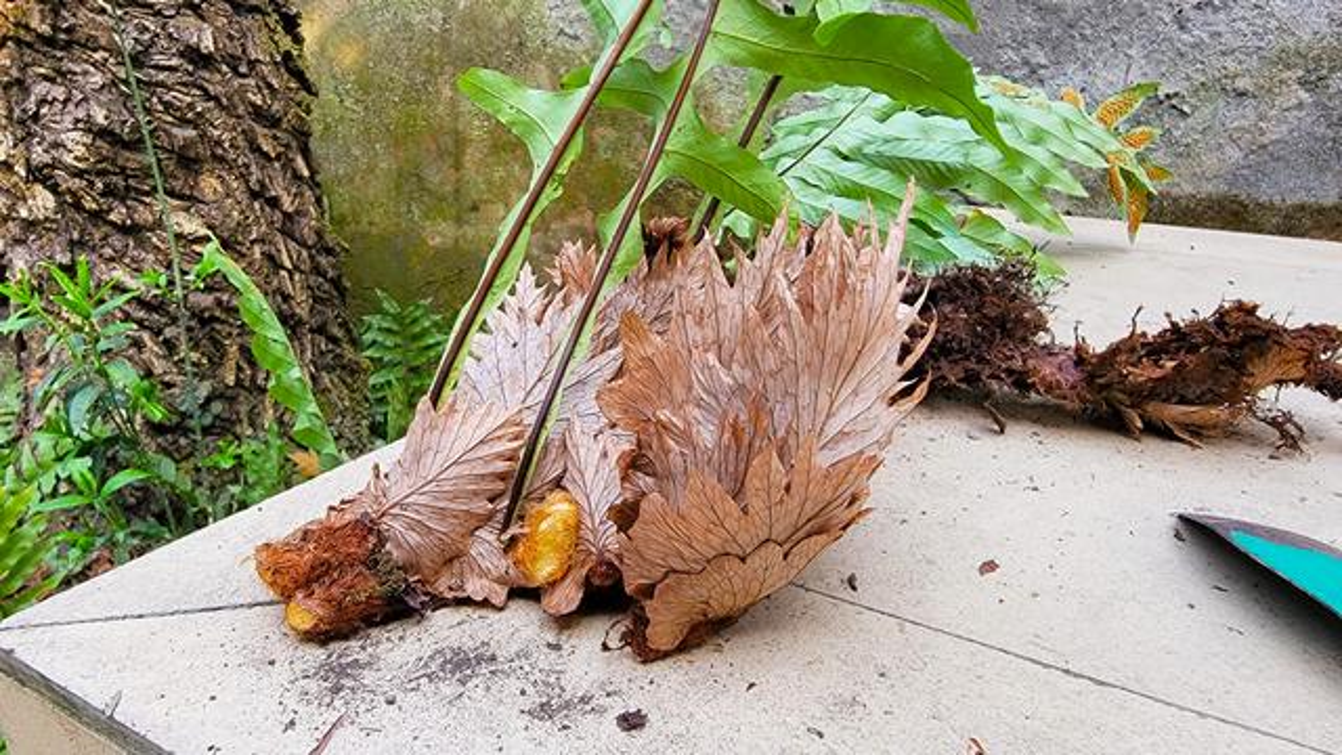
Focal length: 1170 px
What is the longest measurement of the orange-brown tuber @ (548,540)?

~5.6 cm

Pick the nearer of the hairy rhizome clump @ (1131,365) and the orange-brown tuber @ (548,540).

the orange-brown tuber

